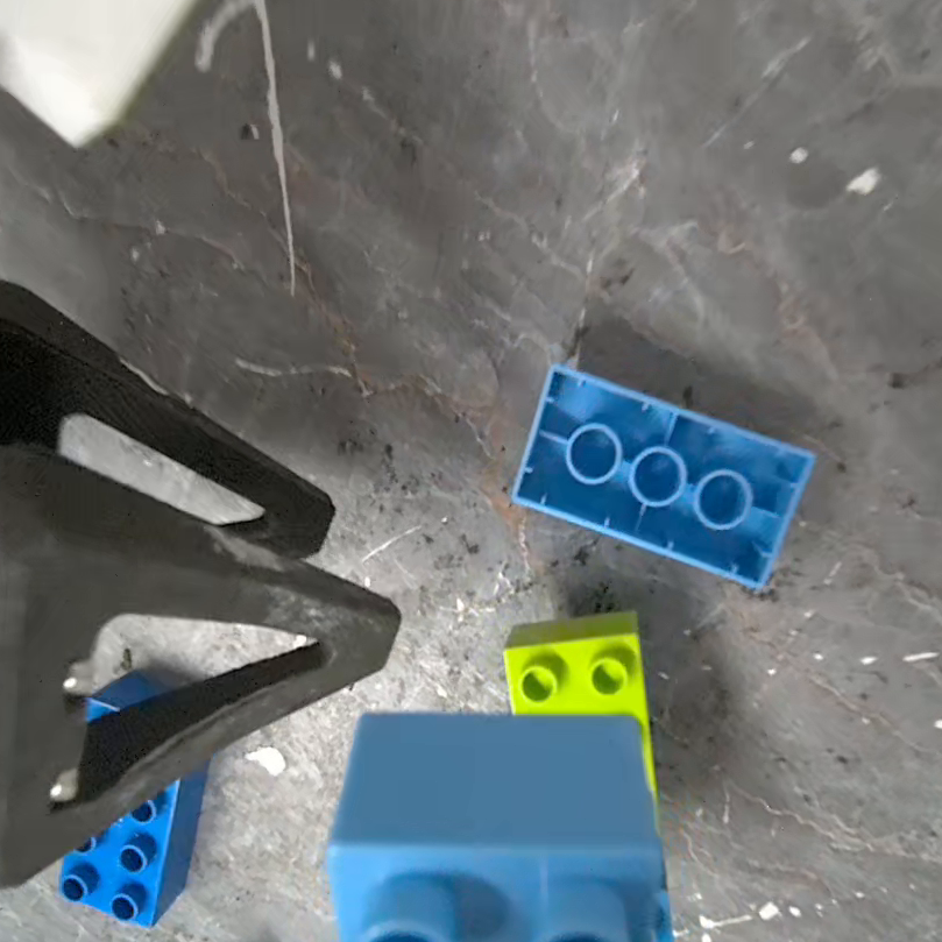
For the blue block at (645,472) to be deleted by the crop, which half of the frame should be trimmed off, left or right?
right
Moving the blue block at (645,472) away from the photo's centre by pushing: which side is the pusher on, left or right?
left
